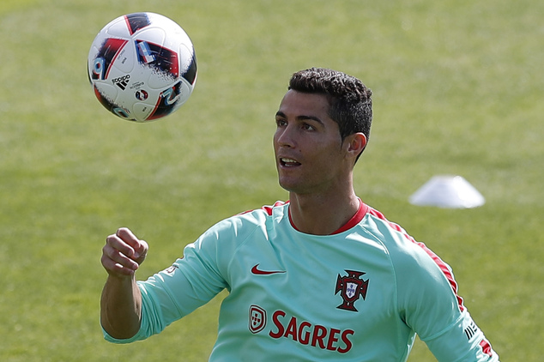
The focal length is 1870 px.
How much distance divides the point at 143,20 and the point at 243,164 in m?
16.2

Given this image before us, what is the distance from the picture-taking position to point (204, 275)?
899 cm

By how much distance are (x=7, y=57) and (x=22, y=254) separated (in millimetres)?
15712

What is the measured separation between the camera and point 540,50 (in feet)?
125

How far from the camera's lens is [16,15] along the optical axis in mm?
40000

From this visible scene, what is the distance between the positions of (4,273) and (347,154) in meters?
11.8

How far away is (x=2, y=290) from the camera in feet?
63.1

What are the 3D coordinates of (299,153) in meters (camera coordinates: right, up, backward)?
(0.12, 0.13, -8.41)

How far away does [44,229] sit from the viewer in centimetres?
2244

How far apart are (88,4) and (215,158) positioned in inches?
572

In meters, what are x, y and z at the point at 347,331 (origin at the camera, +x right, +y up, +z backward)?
(0.34, -0.67, -8.33)

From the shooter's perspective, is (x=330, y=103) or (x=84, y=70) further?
(x=84, y=70)

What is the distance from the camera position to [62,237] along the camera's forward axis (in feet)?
72.1

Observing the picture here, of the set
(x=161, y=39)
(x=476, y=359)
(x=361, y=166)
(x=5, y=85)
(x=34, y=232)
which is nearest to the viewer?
(x=476, y=359)

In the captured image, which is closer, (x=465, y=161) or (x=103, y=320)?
(x=103, y=320)

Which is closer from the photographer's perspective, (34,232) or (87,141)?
(34,232)

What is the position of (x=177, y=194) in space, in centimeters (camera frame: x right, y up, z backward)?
(-126, -18, -2487)

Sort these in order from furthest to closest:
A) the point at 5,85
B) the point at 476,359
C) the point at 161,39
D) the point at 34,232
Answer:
the point at 5,85, the point at 34,232, the point at 161,39, the point at 476,359

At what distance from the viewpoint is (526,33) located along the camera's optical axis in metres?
39.4

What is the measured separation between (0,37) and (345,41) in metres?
7.00

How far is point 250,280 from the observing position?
871cm

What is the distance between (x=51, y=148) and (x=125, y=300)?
19.9 metres

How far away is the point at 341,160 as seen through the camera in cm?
865
